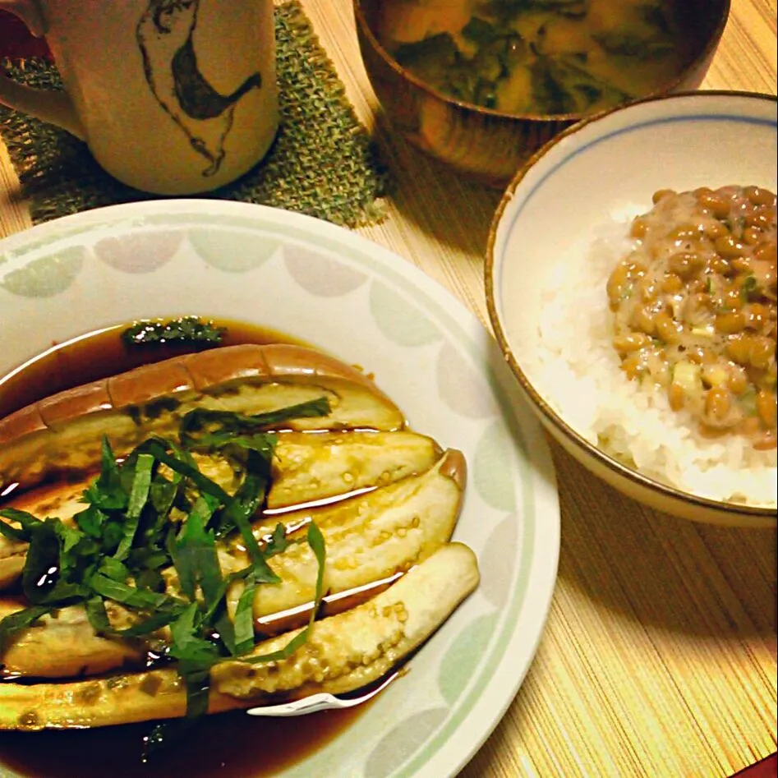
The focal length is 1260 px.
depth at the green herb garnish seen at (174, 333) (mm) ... 424
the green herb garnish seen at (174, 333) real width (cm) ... 0.8
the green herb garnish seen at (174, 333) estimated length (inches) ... 1.4
